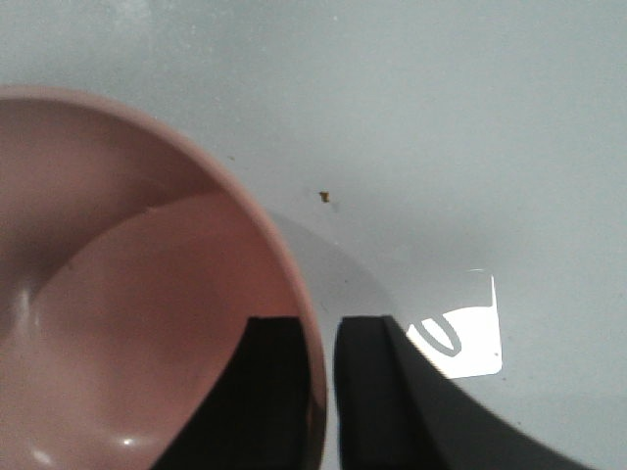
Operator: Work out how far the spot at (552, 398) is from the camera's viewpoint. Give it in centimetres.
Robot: approximately 17.1cm
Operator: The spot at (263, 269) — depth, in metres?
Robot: approximately 0.148m
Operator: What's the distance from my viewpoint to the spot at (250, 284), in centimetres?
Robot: approximately 14.9cm
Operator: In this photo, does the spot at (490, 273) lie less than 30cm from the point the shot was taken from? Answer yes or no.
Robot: yes
